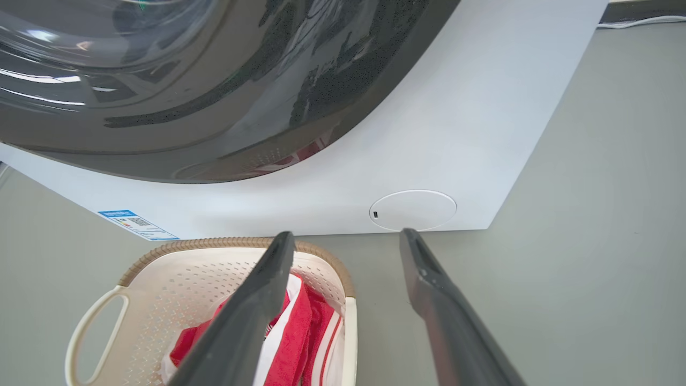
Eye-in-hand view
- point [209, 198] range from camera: 34.6 cm
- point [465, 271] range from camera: 37.2 cm
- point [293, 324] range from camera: 31.6 cm
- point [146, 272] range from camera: 34.2 cm
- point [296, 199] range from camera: 35.8 cm
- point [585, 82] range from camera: 50.2 cm
